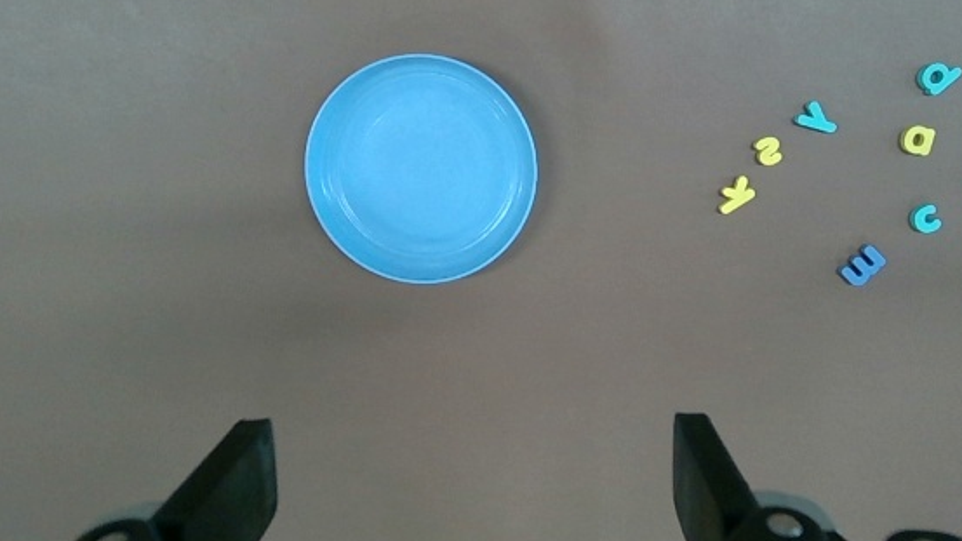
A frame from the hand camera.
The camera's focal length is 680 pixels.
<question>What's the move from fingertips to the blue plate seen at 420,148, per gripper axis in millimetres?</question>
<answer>Left: 78 millimeters; up: 47 millimeters; forward: 430 millimeters.</answer>
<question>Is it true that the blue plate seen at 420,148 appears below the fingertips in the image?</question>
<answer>No.</answer>
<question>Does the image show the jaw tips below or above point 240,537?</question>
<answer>Above.</answer>
